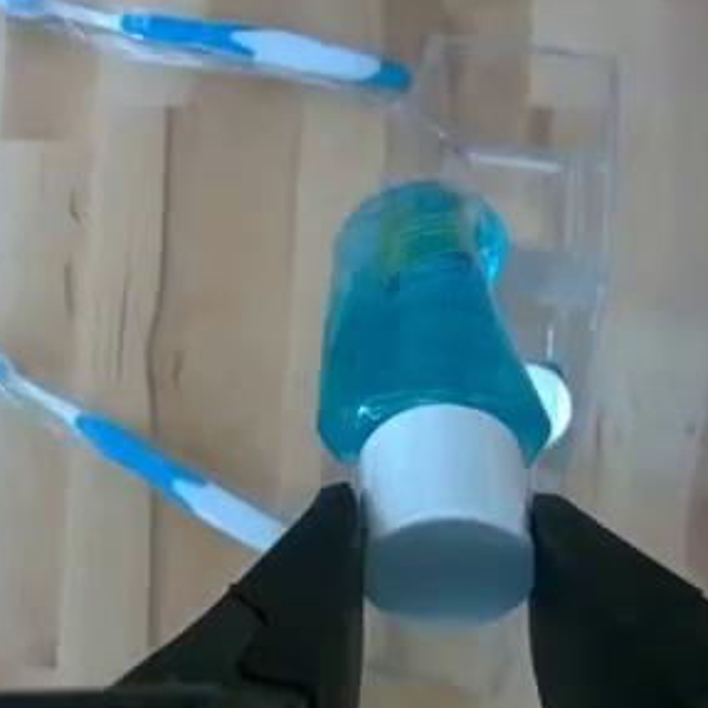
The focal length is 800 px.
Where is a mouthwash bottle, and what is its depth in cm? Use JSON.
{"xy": [428, 415], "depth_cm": 10.8}
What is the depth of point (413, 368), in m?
0.119
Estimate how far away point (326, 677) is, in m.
0.069
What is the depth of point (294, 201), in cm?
31.4
